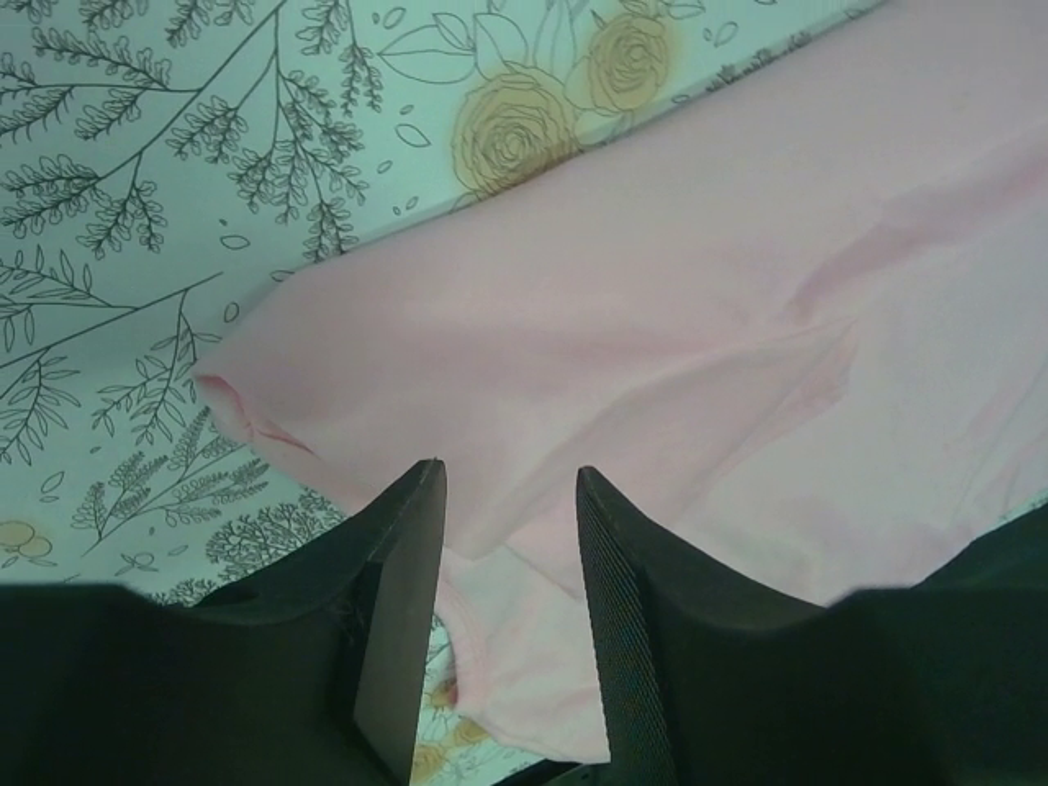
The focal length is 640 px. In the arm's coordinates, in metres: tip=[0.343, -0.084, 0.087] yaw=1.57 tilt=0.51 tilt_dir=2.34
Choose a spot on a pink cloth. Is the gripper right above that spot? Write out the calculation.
Pink cloth: pixel (765, 310)
Spot straight below the gripper: (432, 361)
Error right in the picture ≈ 0.137 m
Error up in the picture ≈ -0.006 m, after correcting for the viewing angle (in raw pixels, the point is above the landing spot)
Picture right, in the arm's axes = (cos(yaw), sin(yaw)) = (cos(1.57), sin(1.57)) = (0.001, 1.000)
Picture up, in the arm's axes = (-sin(yaw), cos(yaw)) = (-1.000, 0.001)
Move = error right * picture right + error up * picture up = 0.137 * (0.001, 1.000) + (-0.006) * (-1.000, 0.001) = (0.006, 0.137) m
Target = tip + move = (0.343, -0.084) + (0.006, 0.137) = (0.349, 0.053) m
Distance to move = sqrt(0.006^2 + 0.137^2) = 0.137 m
Lined up (within 0.02 m)? 0.137 >= 0.02, so no
